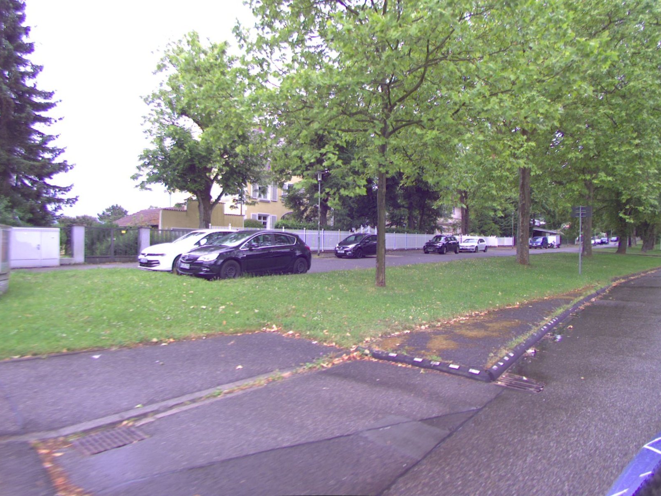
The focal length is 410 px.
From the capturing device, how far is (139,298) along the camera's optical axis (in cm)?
804

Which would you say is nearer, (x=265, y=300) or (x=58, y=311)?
(x=58, y=311)

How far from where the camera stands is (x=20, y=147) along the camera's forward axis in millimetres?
17571

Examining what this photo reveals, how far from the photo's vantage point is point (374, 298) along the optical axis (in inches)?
355

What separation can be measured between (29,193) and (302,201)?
20.6 meters

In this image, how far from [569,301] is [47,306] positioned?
11.4 metres

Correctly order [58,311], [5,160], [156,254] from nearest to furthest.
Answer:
[58,311] < [156,254] < [5,160]

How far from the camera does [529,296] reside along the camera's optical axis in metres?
10.7

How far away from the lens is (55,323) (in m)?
6.24

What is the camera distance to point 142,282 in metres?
9.65

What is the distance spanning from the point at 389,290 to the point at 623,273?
48.6 ft

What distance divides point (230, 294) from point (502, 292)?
6.80 meters

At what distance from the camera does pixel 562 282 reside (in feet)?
43.6

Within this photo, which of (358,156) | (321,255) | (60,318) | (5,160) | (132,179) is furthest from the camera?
(321,255)

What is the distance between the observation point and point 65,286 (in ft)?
30.9

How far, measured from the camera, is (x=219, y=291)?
29.4 feet

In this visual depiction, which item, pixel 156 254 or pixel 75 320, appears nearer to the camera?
pixel 75 320

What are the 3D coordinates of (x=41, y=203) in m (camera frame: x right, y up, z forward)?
(-12.06, 1.77, 16.99)

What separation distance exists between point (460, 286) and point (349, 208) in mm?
27480

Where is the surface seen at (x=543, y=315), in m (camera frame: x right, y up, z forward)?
(4.32, -1.31, 8.37)

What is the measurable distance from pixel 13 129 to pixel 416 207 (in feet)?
118

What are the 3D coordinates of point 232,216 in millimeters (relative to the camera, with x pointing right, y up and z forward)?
(-7125, 2196, 29838)

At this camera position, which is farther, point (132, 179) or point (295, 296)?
point (132, 179)
